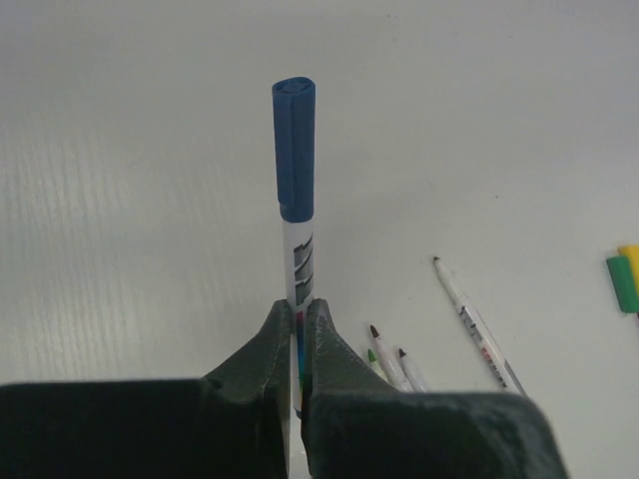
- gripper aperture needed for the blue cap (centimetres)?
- 1.2 cm
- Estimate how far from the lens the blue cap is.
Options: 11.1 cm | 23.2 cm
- 11.1 cm
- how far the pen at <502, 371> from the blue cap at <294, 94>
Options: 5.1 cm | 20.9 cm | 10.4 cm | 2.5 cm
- 20.9 cm
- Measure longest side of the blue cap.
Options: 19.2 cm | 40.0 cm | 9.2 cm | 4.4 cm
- 4.4 cm
